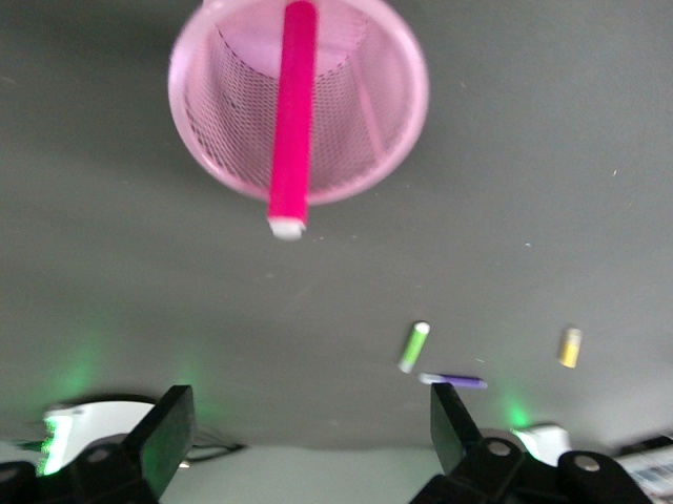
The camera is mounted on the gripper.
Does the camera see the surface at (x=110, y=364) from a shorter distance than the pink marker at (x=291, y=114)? No.
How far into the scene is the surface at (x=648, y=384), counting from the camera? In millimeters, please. 825 mm.
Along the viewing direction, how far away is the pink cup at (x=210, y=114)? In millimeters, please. 169 mm.
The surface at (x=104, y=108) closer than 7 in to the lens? No.
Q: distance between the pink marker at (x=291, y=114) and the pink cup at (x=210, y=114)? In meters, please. 0.037 m.
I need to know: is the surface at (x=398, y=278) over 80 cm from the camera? No.
